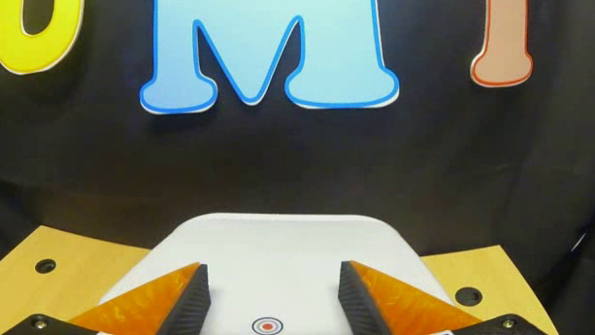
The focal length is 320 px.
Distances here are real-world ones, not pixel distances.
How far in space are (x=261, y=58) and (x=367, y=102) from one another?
14.6cm

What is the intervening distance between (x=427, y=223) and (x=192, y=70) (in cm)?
48.2

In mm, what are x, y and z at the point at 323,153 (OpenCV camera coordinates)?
(37, -21, 432)

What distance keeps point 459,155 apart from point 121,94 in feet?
1.770

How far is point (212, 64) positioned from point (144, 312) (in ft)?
1.130

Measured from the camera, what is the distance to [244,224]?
0.867ft

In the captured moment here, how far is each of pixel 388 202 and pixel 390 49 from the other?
0.891 ft

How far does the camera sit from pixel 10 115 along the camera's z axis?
0.414m

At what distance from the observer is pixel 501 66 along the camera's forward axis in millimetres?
374

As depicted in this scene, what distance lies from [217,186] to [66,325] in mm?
408

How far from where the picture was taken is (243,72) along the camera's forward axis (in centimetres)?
36.2

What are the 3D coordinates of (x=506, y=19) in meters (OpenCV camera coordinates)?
(0.323, -0.235, 0.335)

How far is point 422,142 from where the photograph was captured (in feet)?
1.438

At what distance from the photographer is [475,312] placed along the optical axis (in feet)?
1.363

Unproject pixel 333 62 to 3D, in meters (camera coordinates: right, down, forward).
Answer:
(0.046, -0.143, 0.356)

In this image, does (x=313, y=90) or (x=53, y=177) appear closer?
(x=313, y=90)

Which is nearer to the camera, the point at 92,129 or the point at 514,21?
the point at 514,21

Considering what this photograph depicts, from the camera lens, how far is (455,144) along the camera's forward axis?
0.443 meters

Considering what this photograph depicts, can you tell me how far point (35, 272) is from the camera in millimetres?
461

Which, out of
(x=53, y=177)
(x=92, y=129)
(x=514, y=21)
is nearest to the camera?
(x=514, y=21)

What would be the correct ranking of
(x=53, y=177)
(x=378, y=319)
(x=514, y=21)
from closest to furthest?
(x=378, y=319) < (x=514, y=21) < (x=53, y=177)

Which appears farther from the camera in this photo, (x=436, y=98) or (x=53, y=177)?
(x=53, y=177)

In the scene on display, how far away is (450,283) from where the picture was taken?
49.6 cm
